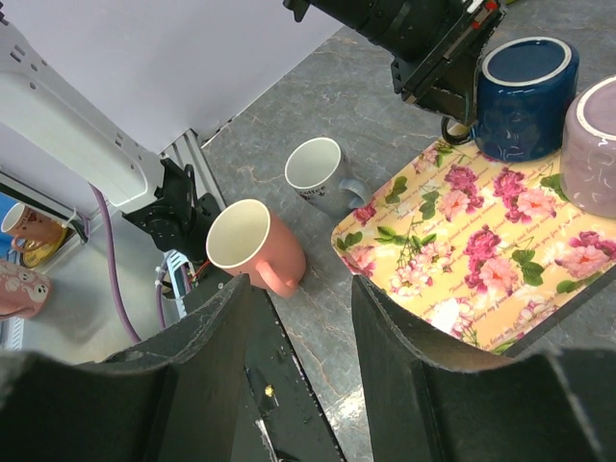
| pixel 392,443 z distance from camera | 8 cm |
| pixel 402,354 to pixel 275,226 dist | 31 cm |
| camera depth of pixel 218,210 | 58 cm |
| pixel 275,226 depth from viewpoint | 38 cm |
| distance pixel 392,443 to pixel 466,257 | 31 cm |
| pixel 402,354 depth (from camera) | 8 cm |
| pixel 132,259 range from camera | 64 cm |
